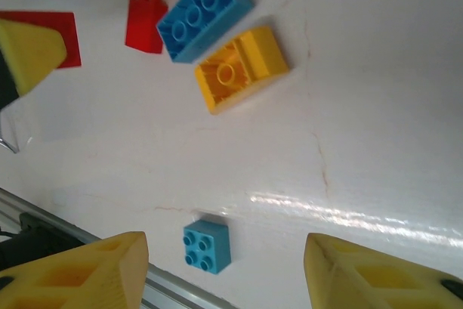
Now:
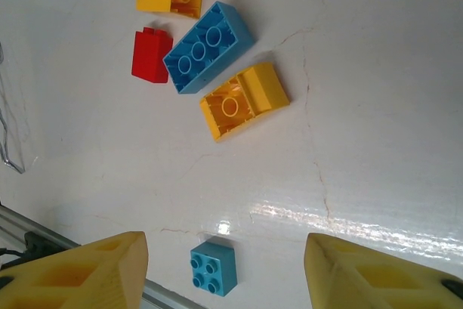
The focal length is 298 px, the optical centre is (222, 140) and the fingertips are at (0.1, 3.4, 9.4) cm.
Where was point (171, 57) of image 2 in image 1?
[166, 24]
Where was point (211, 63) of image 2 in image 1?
[207, 28]
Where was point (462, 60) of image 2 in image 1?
out of view
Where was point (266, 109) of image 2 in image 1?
[264, 76]
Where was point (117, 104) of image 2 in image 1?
[111, 77]
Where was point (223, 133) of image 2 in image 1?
[218, 102]
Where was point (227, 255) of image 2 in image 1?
[221, 233]
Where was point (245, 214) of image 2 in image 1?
[240, 190]
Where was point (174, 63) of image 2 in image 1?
[168, 30]
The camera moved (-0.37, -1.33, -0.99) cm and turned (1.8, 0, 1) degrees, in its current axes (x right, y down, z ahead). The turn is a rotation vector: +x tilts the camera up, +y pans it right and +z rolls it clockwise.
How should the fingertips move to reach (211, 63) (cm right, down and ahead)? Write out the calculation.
In image 1: (207, 28)
Lens distortion: small
Corrected for the turn = (207, 28) rotated by (-1.8, 0, -1) degrees = (205, 39)
Disparity in y = 39 − 63 = -24 px
Pixels from centre = 39 − 140 = -101 px
Depth = (focal length × move down − pixels from centre × move ahead) ÷ disparity = (298 × (-1.33) − (-101) × (-0.99)) ÷ (-24) = (-396.34 − 99.99) ÷ (-24) = -496.33 ÷ (-24) = 20.7 cm
Right of the camera = (x − centre x) × depth ÷ focal length = (211 − 222) × 20.7 ÷ 298 = -0.8 cm
Down from the camera = (y − centre y) × depth ÷ focal length = (63 − 140) × 20.7 ÷ 298 = -5.3 cm
Offset = (right, down, depth) − fingertips = (-0.8, -5.3, 20.7) − (0.1, 3.4, 9.4) = (-0.9, -8.7, 11.3) cm
Between the fingers? no
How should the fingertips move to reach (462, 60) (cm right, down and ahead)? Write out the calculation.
In image 1: out of view, so can't triangulate
Depth by eye ≈ 13.7 cm
Right of the camera ≈ 11.2 cm
Down from the camera ≈ -3.8 cm
Offset = (right, down, depth) − fingertips = (11.2, -3.8, 13.7) − (0.1, 3.4, 9.4) = (11.1, -7.2, 4.3) cm
Between the fingers? no
